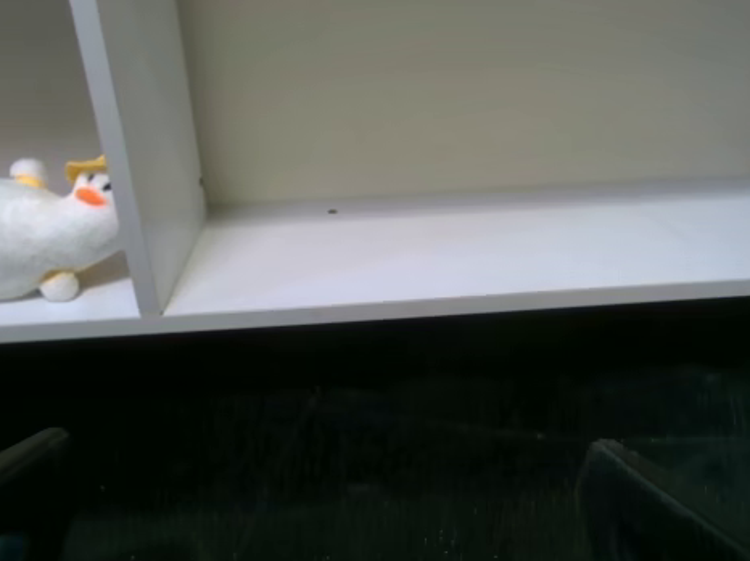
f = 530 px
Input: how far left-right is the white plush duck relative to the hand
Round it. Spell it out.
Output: Left by nineteen centimetres.
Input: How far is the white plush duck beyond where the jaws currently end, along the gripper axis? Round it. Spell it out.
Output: Twenty-one centimetres.
